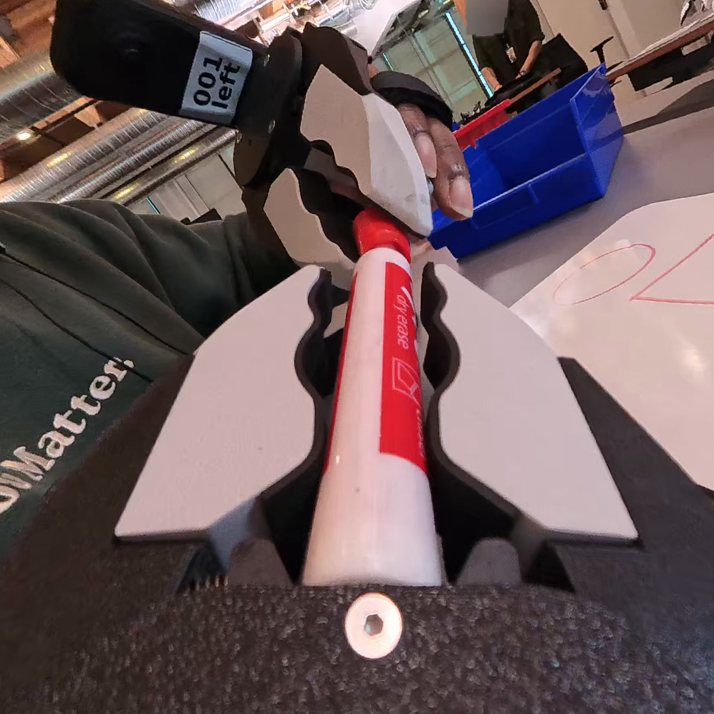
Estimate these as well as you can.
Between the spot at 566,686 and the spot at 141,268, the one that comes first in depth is the spot at 566,686.
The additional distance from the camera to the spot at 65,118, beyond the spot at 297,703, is 4406 mm.
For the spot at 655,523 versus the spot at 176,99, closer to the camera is the spot at 655,523.
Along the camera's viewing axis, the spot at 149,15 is 175 mm out.
